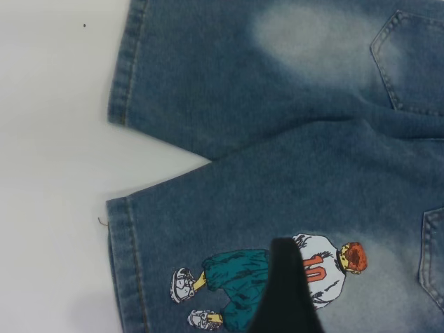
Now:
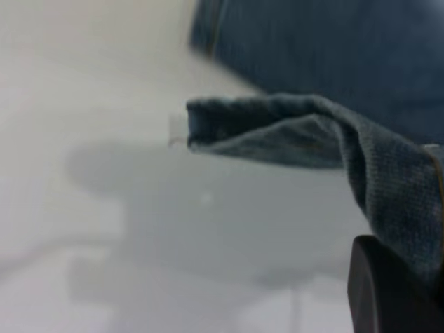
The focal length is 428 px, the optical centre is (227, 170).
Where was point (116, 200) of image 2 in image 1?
[59, 237]
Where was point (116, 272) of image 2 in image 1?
[65, 295]
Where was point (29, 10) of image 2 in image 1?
out of view
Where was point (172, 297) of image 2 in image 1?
[114, 309]
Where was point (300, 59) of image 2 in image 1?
[193, 114]
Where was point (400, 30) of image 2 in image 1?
[264, 84]
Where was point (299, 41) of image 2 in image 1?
[190, 102]
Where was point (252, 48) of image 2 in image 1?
[155, 112]
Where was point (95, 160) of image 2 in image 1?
[40, 210]
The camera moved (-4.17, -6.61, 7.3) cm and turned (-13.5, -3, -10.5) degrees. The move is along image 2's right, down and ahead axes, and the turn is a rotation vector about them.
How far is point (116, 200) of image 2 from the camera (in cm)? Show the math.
Match in image 1: (59, 237)
Lens distortion: small
Without the rotation = (59, 237) rotated by (13.5, 3, 10.5) degrees = (84, 107)
Disparity in y = 107 - 200 = -93 px
Pixels from centre = 107 - 170 = -63 px
Depth = (focal length * move down - pixels from centre * move ahead) / disparity = (428 * (-6.61) - (-63) * 7.3) / (-93) = (-2829.08 - (-459.9)) / (-93) = -2369.18 / (-93) = 25.5 cm
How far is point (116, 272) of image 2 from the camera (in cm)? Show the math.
Match in image 1: (65, 295)
Lens distortion: small
Without the rotation = (65, 295) rotated by (13.5, 3, 10.5) degrees = (85, 162)
Disparity in y = 162 - 272 = -110 px
Pixels from centre = 162 - 170 = -8 px
Depth = (focal length * move down - pixels from centre * move ahead) / disparity = (428 * (-6.61) - (-8) * 7.3) / (-110) = (-2829.08 - (-58.4)) / (-110) = -2770.68 / (-110) = 25.2 cm
